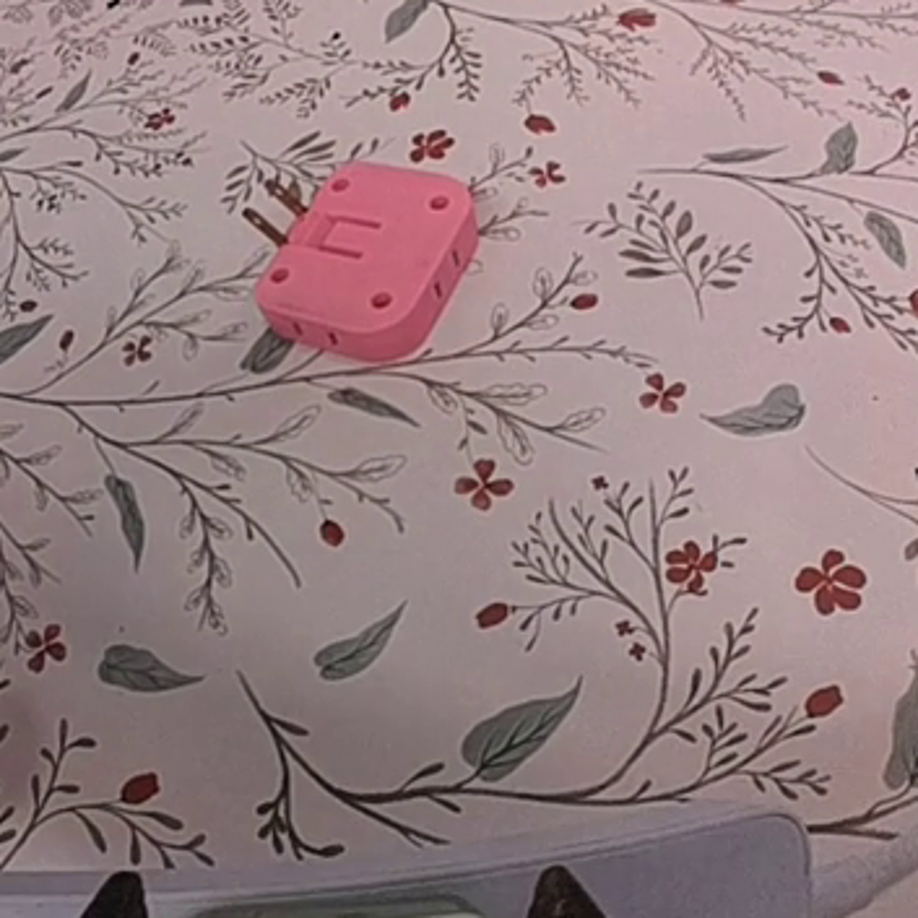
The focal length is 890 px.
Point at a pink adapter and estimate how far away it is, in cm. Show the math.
Location: (360, 282)
Edge pixels: (260, 278), (476, 245)
Apparent span = √((476 − 260)² + (278 − 245)²) = 219 px
Physical span ≈ 6.7 cm
Depth = focal length × physical span ÷ apparent span = 890 × 6.7 ÷ 219 = 27.2 cm
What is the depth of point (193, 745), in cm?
21.7
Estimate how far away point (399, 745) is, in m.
0.203
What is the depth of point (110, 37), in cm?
41.4
